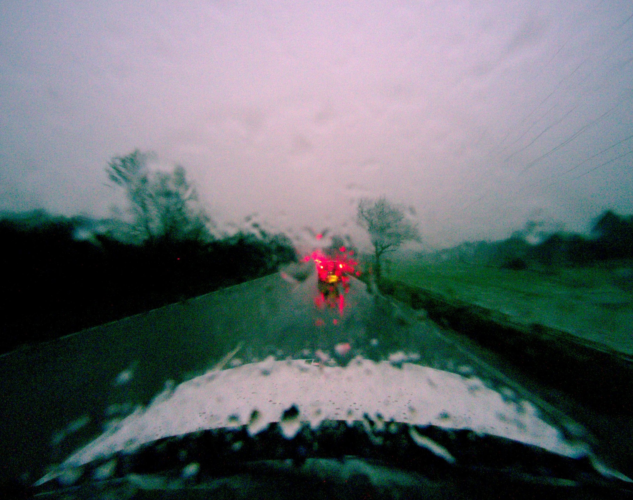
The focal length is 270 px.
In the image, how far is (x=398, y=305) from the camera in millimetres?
8477

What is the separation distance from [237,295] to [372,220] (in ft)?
71.9

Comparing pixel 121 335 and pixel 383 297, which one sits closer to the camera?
pixel 121 335

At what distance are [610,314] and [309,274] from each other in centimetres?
2296

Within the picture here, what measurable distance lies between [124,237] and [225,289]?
645 cm

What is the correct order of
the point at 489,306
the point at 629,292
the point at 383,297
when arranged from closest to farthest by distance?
the point at 383,297 < the point at 489,306 < the point at 629,292

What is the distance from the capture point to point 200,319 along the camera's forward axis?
7.14 m

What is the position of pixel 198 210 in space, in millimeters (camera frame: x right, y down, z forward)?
(-10783, -3581, 24883)

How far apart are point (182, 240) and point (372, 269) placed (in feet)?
67.7

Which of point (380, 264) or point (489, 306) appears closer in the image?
point (489, 306)

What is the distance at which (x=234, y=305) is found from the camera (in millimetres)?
9125

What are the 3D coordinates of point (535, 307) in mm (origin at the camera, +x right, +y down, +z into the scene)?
(18384, 4763, 22039)

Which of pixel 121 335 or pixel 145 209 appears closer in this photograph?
pixel 121 335

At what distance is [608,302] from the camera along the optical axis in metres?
24.5

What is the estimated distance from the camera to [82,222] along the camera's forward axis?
60.3ft

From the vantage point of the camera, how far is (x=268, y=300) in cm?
1012

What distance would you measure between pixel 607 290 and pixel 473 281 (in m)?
15.3

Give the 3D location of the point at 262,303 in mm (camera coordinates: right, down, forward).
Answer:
(-1953, 1893, 9673)

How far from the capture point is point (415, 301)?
920cm

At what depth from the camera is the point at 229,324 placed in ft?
21.5

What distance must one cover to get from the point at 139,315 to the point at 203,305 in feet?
6.36

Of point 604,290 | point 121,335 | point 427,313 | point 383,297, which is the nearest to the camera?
point 121,335

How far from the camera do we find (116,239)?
15.2 m
